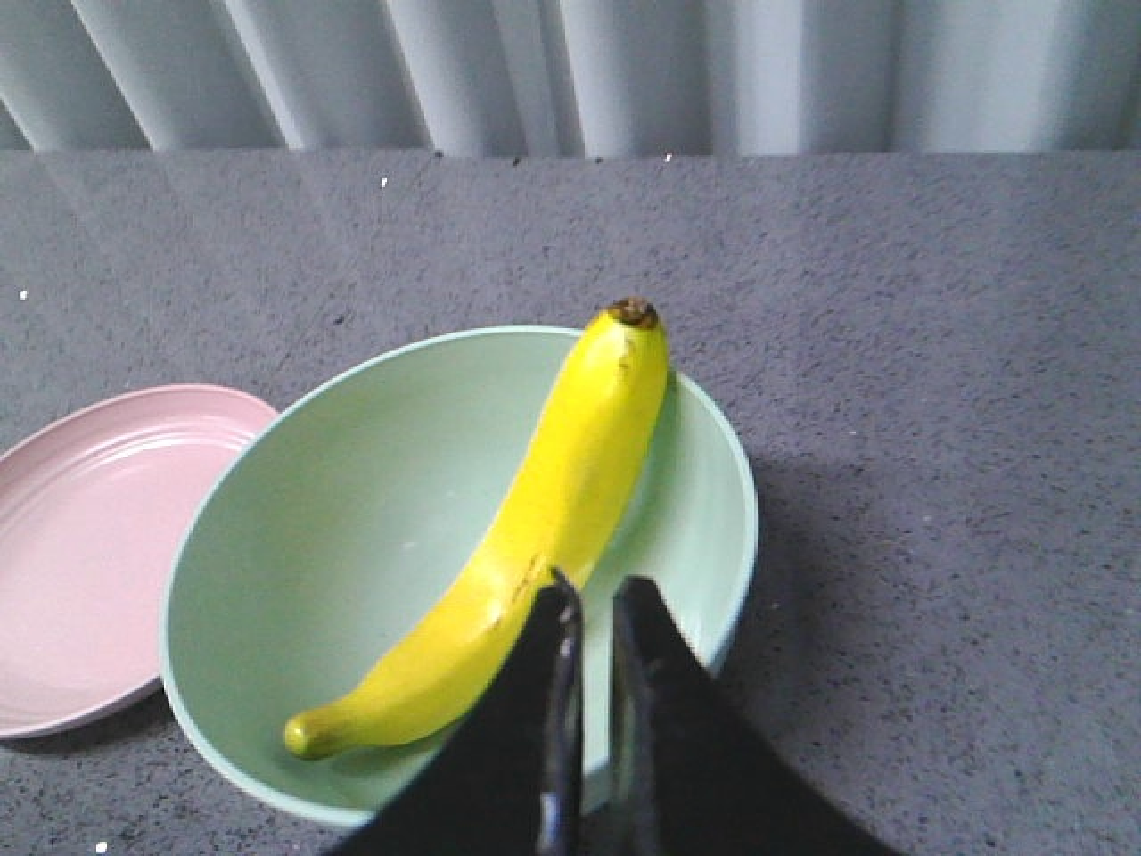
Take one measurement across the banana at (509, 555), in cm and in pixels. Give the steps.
Real size ≈ 17.3 cm
Edge pixels: (366, 744), (666, 349)
Size in the image = √((666 - 366)² + (744 - 349)²) = 496 px
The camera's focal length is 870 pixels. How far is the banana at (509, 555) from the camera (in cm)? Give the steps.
Depth = focal length · real size / size in the image = 870 · 17.3 / 496 = 30.3 cm
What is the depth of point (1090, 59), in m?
0.51
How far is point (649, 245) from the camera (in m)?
0.55
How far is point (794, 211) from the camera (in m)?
0.55
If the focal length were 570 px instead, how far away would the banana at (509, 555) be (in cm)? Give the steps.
Depth = focal length · real size / size in the image = 570 · 17.3 / 496 = 19.9 cm
